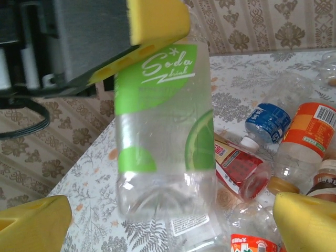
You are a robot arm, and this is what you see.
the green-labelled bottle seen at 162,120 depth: 11.1 centimetres
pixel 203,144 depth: 11.4 centimetres
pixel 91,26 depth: 9.2 centimetres
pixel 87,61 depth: 9.4 centimetres
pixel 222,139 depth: 35.9 centimetres
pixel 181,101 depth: 11.3 centimetres
